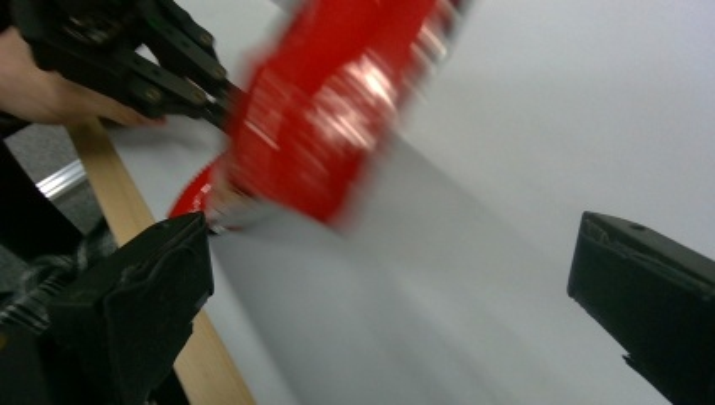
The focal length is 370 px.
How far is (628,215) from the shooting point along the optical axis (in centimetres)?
18.9

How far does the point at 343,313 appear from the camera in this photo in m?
0.187

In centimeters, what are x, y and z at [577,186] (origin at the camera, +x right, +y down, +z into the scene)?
(12.1, -0.9, 20.0)

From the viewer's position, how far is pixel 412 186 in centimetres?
21.6

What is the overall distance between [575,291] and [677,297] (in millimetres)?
24

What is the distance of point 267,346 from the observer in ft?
0.603

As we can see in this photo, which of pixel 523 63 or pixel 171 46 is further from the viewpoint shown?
pixel 523 63

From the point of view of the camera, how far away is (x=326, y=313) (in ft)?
0.617

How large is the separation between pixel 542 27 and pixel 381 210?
0.604 feet

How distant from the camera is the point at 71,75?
0.637ft

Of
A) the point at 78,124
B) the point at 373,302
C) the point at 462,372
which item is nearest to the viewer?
the point at 462,372

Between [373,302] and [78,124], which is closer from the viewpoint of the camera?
[373,302]

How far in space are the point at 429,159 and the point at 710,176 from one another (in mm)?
147

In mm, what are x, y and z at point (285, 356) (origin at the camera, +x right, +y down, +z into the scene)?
(-35, 76, 180)

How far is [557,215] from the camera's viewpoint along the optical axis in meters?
0.193

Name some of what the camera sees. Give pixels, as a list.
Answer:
- bag [329,118]

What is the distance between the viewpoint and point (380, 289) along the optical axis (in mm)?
190

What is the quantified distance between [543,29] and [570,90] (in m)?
0.060
